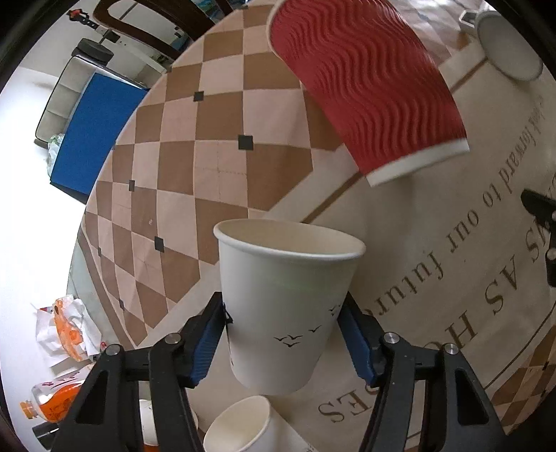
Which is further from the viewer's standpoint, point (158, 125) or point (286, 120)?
point (158, 125)

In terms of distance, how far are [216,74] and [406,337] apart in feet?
0.915

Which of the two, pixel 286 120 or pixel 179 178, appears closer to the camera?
pixel 286 120

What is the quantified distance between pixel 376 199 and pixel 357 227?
0.072 feet

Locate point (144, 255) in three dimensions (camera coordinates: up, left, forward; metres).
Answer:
(-0.029, 0.138, 0.196)

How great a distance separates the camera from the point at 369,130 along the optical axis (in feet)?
0.270

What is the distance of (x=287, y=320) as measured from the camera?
0.260ft

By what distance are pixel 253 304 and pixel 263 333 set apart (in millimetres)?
14

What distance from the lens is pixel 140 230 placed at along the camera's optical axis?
19.8cm

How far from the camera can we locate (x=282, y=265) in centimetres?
7.3

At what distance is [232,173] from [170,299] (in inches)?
5.14

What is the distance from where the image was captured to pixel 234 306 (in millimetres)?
89

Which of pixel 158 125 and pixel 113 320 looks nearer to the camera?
pixel 158 125

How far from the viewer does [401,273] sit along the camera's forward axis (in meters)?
0.124

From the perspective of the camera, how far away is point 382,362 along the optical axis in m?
0.061

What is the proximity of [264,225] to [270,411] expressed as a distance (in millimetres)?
142

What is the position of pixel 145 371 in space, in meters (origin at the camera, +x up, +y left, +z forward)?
(-0.053, 0.049, 0.057)

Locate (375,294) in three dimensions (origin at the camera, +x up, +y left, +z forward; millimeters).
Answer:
(-44, -64, 129)

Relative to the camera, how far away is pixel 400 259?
12.4 cm

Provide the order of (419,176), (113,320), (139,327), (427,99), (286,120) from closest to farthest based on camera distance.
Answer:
(427,99), (419,176), (286,120), (139,327), (113,320)

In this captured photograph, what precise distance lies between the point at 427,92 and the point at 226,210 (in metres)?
0.151

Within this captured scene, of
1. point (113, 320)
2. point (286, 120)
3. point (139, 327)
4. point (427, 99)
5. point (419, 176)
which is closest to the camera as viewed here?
point (427, 99)

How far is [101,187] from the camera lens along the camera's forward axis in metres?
0.233
